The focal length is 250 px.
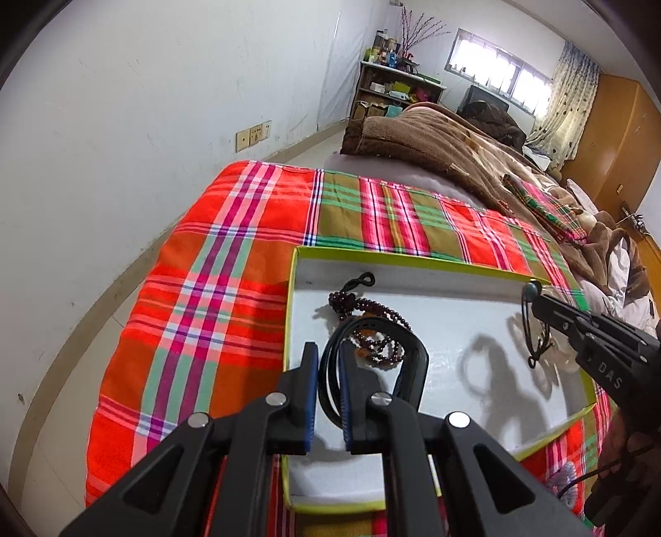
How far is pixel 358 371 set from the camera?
0.307 feet

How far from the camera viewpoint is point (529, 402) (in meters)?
0.144

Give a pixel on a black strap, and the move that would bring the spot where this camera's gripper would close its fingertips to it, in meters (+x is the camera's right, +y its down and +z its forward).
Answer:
(407, 351), offset (0.042, 0.000, -0.006)

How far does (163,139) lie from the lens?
0.540 metres

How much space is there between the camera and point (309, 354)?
0.104m

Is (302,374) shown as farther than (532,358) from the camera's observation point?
No

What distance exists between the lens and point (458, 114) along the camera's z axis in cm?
156.8

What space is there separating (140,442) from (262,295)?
129 mm

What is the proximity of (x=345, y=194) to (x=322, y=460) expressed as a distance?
0.241 meters

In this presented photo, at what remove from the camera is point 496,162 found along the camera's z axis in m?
0.696

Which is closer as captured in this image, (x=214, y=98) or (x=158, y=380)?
(x=158, y=380)

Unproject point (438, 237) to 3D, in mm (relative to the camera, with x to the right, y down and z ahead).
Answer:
(114, -48, 239)

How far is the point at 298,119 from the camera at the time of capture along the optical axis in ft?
3.931

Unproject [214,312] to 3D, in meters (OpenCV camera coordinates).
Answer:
(-0.075, 0.018, 0.156)

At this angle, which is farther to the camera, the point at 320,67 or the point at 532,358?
the point at 320,67

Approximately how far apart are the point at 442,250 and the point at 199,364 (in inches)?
8.95

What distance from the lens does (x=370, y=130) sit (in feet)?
1.312

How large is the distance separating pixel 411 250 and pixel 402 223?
0.129 ft
